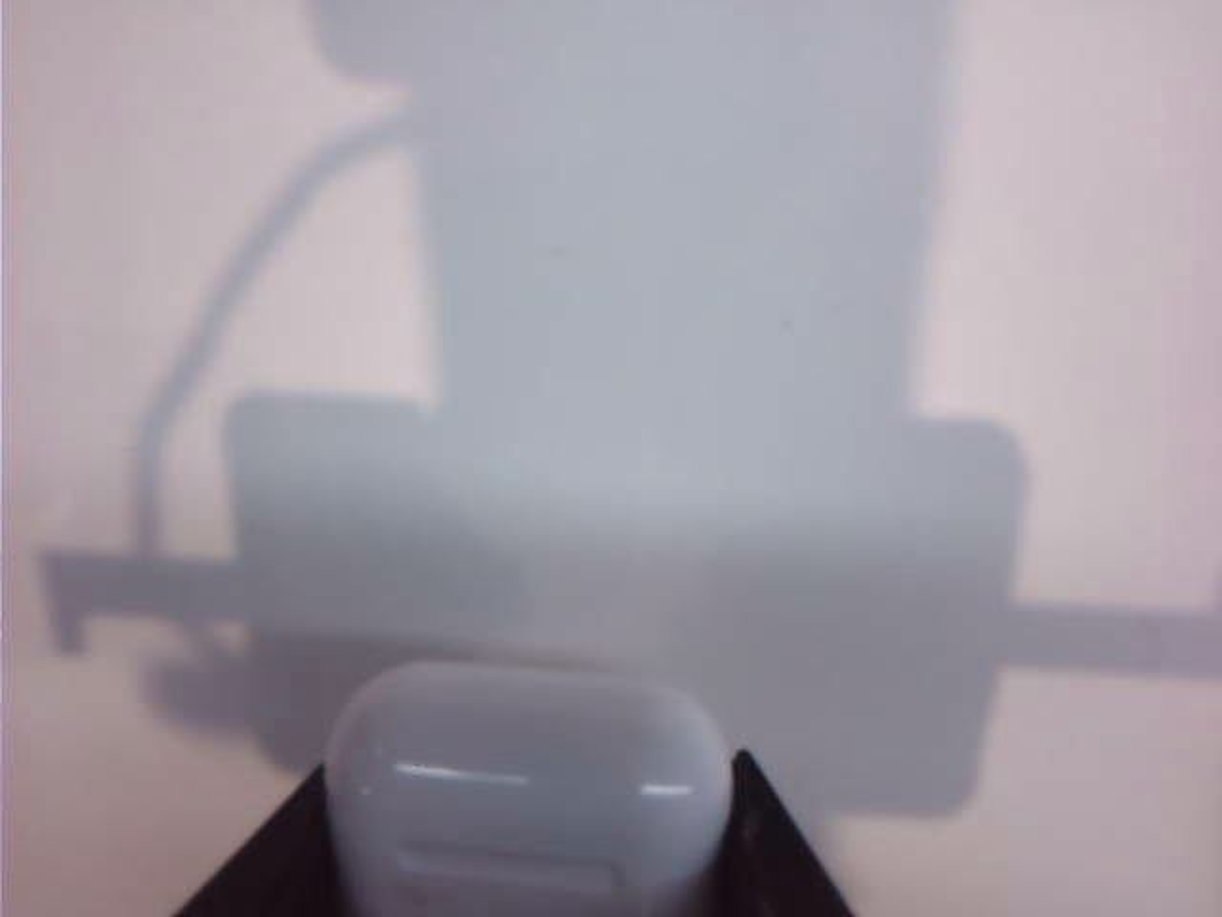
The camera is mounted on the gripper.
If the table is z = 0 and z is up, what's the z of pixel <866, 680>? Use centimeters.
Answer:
Approximately 0.0 centimetres
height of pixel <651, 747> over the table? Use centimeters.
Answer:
Approximately 4.6 centimetres
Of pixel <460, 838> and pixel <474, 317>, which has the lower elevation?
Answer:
Pixel <474, 317>
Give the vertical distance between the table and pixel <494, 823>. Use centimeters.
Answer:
Approximately 5.1 centimetres
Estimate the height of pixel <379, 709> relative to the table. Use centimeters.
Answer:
Approximately 4.5 centimetres
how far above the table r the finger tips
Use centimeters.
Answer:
Approximately 3.9 centimetres
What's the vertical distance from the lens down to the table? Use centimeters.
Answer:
Approximately 11.9 centimetres
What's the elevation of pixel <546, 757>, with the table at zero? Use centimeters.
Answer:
Approximately 4.8 centimetres
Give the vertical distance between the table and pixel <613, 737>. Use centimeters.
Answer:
Approximately 4.6 centimetres
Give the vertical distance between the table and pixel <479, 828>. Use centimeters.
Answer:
Approximately 5.1 centimetres
